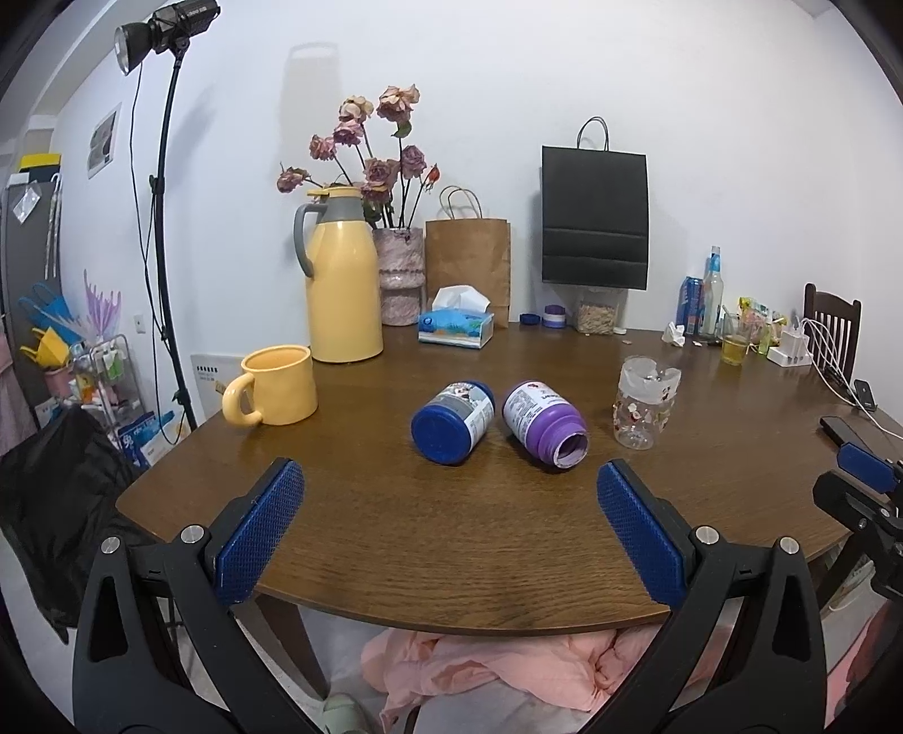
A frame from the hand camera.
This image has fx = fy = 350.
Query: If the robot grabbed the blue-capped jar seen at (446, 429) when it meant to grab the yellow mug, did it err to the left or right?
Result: right
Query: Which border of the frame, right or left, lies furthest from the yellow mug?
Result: right
